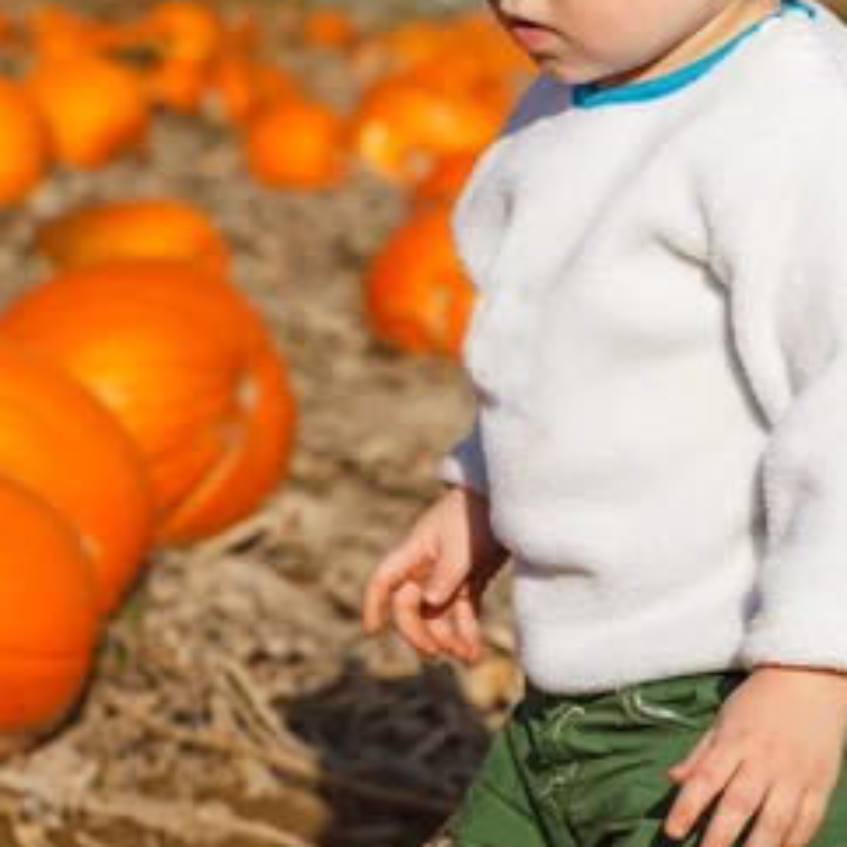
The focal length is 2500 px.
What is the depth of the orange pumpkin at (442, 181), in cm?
932.0
